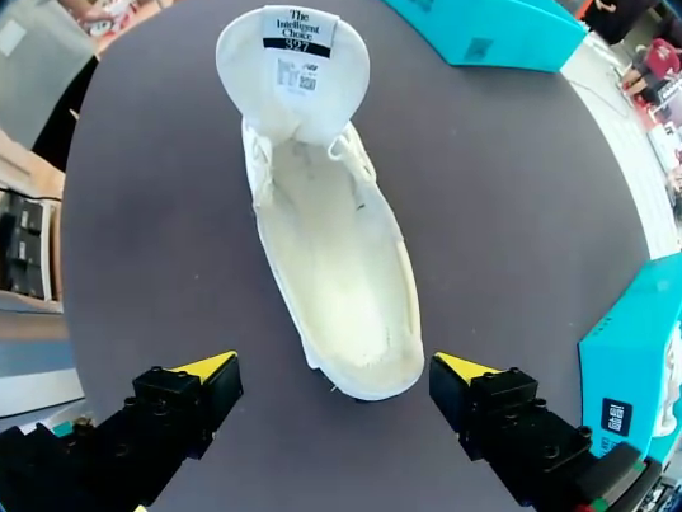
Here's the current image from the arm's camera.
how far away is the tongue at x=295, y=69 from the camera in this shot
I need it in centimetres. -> 11.6
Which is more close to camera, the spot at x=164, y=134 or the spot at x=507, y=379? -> spot at x=507, y=379
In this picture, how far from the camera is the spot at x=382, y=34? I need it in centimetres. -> 29.9
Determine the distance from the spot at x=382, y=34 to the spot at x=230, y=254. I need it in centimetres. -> 37.8
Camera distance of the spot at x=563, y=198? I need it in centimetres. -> 25.6
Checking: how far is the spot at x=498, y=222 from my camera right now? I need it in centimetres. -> 24.7
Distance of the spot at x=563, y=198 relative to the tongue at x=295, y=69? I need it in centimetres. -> 34.6
